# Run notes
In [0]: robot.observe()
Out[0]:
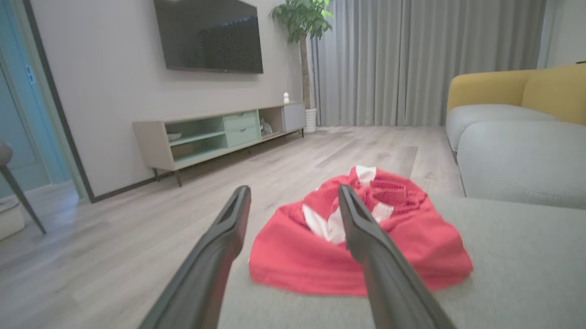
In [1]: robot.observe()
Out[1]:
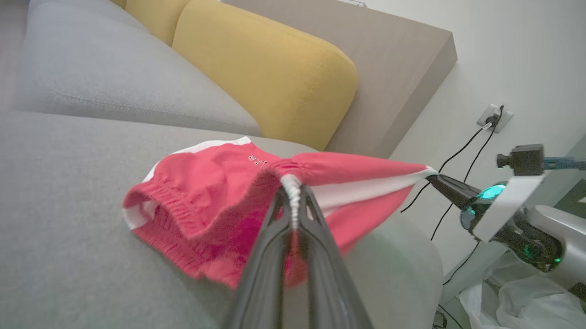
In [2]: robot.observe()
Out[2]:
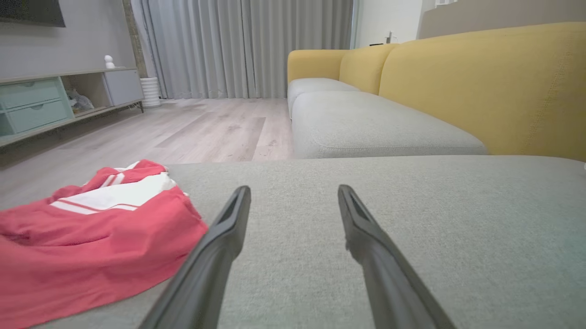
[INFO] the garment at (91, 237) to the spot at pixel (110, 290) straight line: 0.09 m
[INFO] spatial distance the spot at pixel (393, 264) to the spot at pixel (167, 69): 4.11 m
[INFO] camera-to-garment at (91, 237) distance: 0.23 m
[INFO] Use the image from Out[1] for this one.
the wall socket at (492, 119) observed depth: 0.76 m
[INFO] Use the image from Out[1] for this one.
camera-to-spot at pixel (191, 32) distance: 1.15 m
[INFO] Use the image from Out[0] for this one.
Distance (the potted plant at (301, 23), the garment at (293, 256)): 3.37 m
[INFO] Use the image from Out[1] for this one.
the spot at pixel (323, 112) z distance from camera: 0.83 m
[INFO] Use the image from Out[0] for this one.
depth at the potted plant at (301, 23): 2.92 m
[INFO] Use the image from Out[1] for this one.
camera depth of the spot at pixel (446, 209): 0.84 m
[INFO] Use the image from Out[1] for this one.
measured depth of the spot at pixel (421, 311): 0.28 m
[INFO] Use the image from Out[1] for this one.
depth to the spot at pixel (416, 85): 0.79 m
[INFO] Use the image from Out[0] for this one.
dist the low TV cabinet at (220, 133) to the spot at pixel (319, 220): 1.83 m
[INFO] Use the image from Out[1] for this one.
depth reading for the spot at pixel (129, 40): 0.79 m
